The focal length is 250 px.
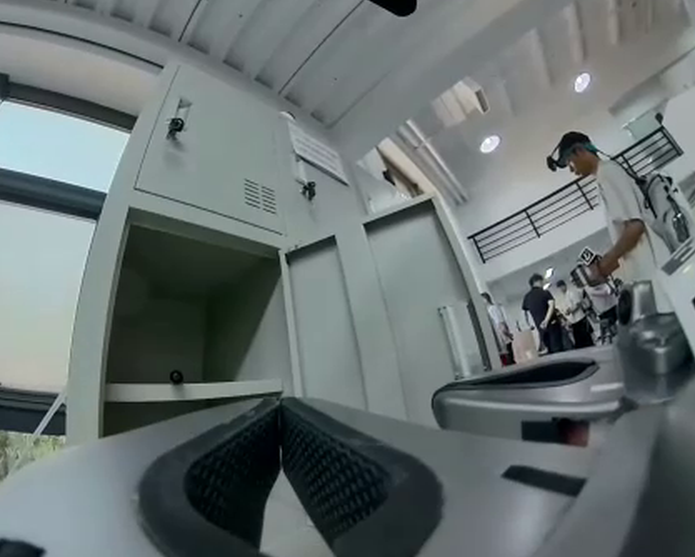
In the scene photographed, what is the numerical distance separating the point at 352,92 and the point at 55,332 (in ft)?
7.232

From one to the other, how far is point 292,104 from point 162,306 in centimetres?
168.5

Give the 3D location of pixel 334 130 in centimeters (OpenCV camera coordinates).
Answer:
(-5.8, -114.6, 181.4)

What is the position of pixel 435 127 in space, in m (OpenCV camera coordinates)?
(1.914, -2.999, 4.766)

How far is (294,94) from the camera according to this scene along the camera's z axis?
4.916ft

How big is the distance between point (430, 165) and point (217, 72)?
17.708 ft

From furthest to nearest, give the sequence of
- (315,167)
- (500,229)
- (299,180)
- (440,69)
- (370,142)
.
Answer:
1. (500,229)
2. (370,142)
3. (440,69)
4. (315,167)
5. (299,180)

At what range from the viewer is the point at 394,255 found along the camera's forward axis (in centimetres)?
36.3

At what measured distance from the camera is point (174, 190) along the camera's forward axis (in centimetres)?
28.5

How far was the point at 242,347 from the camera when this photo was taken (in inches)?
18.58

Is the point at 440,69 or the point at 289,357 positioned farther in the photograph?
the point at 440,69

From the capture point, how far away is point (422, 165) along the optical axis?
5.460 meters

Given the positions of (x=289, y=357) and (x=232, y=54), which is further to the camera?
(x=232, y=54)

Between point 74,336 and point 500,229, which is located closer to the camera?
point 74,336

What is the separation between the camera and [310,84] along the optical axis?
4.809 ft

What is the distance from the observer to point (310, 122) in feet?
5.414

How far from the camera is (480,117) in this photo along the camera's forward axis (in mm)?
4686

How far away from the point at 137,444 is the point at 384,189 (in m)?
1.048

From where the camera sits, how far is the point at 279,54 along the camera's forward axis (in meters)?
1.208

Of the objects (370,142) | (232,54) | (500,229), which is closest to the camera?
(232,54)

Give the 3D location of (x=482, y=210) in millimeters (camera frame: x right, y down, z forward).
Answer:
(3450, -1654, 6230)

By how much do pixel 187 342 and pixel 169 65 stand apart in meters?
0.687

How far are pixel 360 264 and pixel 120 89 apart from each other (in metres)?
1.577
